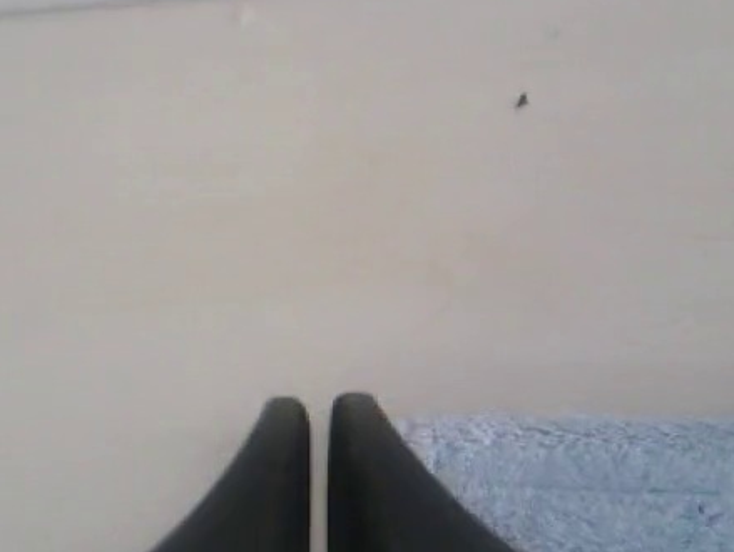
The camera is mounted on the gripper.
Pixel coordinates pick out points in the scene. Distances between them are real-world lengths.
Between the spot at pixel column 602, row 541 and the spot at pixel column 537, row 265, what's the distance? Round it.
7 cm.
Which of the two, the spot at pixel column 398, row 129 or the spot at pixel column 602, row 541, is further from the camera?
The spot at pixel column 398, row 129.
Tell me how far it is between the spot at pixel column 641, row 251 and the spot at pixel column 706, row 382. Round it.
4 cm.
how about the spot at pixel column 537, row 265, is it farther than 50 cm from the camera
No.
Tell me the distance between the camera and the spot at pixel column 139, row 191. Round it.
23 cm.
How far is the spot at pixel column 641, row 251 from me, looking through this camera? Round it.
22 cm.
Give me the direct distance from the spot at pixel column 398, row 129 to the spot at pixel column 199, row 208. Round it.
6 cm.
